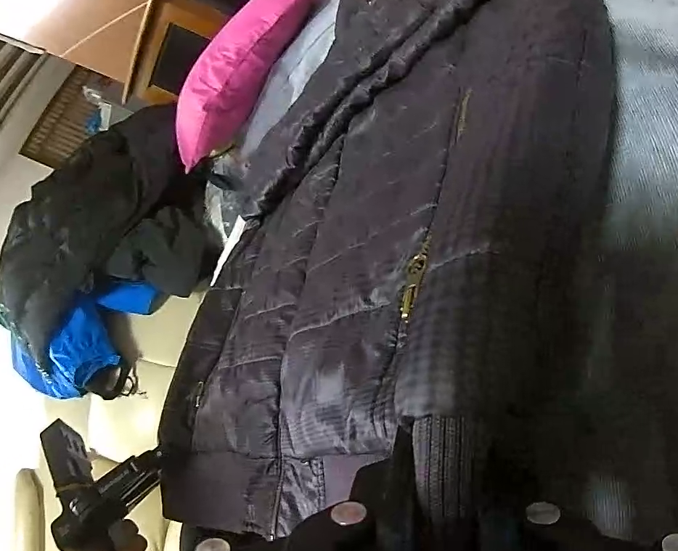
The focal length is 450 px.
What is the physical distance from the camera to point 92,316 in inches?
32.93

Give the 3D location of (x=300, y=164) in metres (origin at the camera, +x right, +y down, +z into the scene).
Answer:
(-0.044, -0.119, 0.475)

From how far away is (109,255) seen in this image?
2.731 feet

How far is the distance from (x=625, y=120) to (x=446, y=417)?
0.146m

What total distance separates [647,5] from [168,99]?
1.352 m

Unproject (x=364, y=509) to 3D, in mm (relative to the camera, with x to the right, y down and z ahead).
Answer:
(3, 46, 80)

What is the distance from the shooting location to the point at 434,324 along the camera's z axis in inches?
4.26

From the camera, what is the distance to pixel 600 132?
144 millimetres

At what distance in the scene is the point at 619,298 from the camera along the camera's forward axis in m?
0.131

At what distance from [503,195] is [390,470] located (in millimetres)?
83

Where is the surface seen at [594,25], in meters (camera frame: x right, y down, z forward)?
(0.112, -0.122, 0.161)

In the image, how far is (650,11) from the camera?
0.150 meters

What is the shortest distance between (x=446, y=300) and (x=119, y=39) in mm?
1320

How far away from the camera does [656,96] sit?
5.40 inches

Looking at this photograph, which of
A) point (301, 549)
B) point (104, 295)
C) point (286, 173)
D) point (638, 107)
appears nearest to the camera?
point (301, 549)

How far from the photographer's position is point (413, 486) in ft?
0.287

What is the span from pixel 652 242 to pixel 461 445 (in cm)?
10.1

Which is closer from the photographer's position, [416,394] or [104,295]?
[416,394]

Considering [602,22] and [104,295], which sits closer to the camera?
[602,22]

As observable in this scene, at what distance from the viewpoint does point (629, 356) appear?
0.121 m

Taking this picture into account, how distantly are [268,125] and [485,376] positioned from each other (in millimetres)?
798

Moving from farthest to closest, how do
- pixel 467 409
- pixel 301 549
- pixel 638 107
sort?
pixel 638 107 → pixel 467 409 → pixel 301 549

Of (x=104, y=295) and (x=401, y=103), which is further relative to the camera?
(x=104, y=295)
